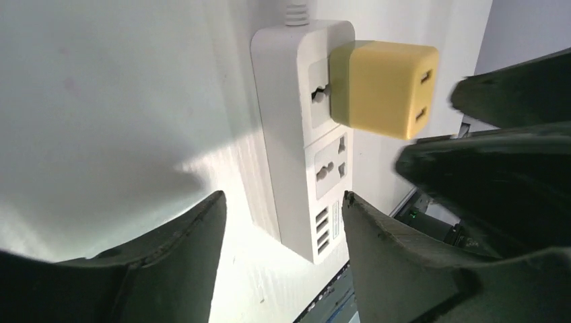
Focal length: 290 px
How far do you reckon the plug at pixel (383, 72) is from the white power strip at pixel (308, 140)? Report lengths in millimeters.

approx. 49 mm

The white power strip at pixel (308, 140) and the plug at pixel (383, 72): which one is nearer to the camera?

the plug

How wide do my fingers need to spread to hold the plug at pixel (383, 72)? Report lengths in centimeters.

approx. 4.8 cm

